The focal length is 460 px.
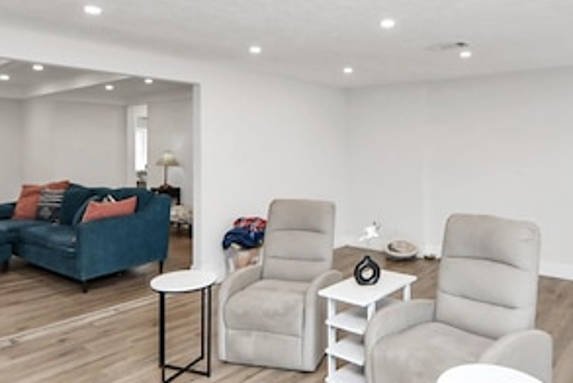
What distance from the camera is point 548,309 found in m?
4.25

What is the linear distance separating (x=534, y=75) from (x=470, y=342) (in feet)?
13.3

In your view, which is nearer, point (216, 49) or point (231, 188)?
point (216, 49)

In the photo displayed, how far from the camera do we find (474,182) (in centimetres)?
583

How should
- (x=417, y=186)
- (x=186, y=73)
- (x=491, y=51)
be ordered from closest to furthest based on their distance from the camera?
(x=491, y=51)
(x=186, y=73)
(x=417, y=186)

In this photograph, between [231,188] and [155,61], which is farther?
[231,188]

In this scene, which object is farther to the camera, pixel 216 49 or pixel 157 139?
pixel 157 139

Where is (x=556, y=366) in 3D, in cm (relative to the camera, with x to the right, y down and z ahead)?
(192, 121, 321)

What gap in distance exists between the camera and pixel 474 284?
2.61 m

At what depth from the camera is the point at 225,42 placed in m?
4.10

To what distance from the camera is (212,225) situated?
5392 mm

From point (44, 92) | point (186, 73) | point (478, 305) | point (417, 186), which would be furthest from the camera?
point (44, 92)

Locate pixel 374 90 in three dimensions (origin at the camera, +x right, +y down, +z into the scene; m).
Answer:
(1.37, -1.55, 6.77)

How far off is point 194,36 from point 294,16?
1096 millimetres

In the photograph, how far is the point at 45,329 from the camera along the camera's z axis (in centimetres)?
423

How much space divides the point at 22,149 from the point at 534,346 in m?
9.57

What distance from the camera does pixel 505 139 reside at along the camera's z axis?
549 cm

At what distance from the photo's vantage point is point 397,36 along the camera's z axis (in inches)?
145

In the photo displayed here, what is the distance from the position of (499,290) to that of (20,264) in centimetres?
604

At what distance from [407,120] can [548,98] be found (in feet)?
6.26

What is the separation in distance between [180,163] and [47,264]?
375 centimetres

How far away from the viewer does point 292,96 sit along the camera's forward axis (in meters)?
6.26

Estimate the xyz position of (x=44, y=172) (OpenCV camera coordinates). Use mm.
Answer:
(-4384, -431, 9238)
